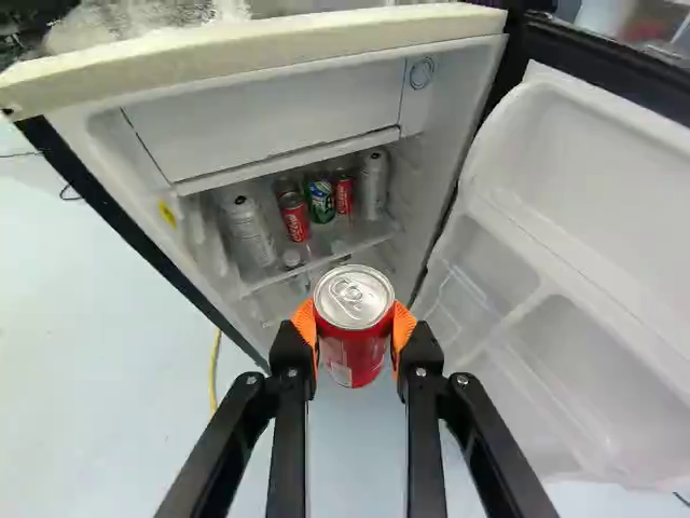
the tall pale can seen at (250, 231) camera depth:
47.1 cm.
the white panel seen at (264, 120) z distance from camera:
30.3 cm.
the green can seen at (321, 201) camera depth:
57.4 cm.
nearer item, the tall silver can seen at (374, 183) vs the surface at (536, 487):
The surface at (536, 487).
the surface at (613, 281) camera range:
25.8 cm.
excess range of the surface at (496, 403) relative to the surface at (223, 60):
26.7 cm.
